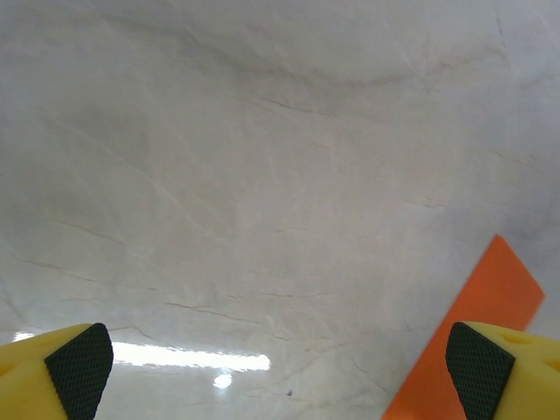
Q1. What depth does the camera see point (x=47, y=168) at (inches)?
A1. about 4.7 inches

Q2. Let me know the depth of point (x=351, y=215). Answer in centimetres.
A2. about 18.2 centimetres

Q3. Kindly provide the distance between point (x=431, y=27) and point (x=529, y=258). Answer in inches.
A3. about 7.7 inches

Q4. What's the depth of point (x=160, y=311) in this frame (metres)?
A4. about 0.147 metres

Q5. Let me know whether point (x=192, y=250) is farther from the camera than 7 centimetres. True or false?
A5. true

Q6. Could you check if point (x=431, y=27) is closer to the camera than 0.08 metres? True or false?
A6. false

